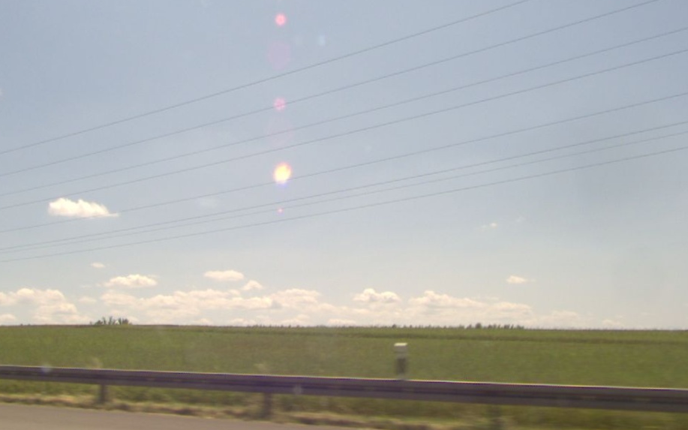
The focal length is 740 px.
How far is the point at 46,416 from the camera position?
12389 mm

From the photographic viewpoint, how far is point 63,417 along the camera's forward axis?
39.8ft

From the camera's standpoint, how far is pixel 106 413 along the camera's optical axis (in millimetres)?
12821

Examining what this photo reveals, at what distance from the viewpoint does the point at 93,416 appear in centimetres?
1237

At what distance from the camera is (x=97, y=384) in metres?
14.6

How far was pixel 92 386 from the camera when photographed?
14.8m

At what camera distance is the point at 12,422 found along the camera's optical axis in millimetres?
11372

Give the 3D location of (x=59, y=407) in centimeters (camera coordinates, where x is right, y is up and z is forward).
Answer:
(-558, -359, 1366)

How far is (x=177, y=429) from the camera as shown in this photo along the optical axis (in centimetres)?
1083

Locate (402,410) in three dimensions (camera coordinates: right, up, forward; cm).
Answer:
(137, -442, 1723)

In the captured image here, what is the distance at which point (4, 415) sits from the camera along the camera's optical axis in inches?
486

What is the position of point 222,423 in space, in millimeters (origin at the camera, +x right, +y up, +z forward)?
(-1977, -3248, 11565)
